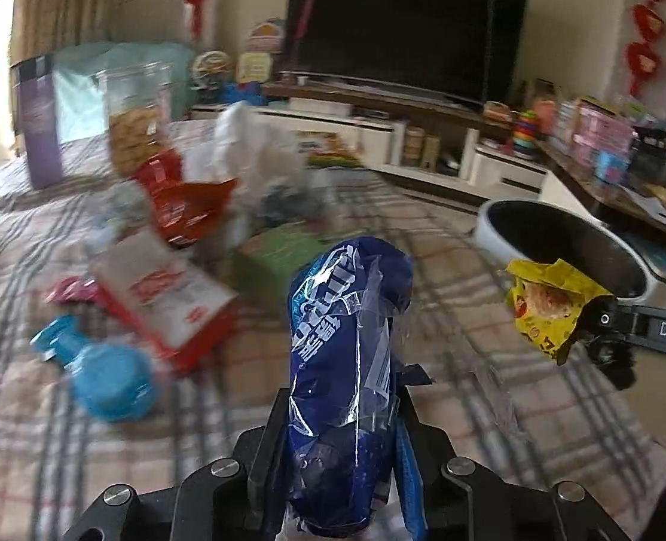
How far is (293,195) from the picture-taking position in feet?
0.98

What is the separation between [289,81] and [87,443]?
197.2 centimetres

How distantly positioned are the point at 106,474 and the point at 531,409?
23.2 cm

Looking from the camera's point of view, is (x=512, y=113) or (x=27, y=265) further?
(x=512, y=113)

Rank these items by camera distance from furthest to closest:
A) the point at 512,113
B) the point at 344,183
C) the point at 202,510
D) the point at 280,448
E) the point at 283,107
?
the point at 283,107, the point at 512,113, the point at 344,183, the point at 280,448, the point at 202,510

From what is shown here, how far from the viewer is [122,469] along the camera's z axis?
13.5cm

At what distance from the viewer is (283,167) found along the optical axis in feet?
0.99

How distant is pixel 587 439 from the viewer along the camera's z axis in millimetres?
163

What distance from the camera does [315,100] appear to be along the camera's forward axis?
5.635 feet

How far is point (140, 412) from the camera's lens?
0.15 m

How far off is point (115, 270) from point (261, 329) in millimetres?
99

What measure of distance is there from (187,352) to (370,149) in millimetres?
1689

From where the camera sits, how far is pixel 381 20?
150.9 cm

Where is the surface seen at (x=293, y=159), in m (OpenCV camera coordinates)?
(-0.034, -0.095, 0.304)

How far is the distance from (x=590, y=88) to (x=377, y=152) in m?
1.28

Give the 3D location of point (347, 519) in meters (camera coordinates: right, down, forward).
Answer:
(0.003, 0.064, 0.079)

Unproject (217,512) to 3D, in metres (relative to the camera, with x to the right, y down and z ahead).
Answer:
(-0.024, 0.047, 0.059)

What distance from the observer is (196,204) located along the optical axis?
245mm

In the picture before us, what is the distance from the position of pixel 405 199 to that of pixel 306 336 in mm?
321

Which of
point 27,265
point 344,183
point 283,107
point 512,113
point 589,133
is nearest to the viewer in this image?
point 27,265

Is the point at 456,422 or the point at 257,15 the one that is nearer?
the point at 456,422

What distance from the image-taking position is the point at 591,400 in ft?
0.61

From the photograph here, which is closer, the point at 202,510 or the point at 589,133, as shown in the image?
the point at 202,510
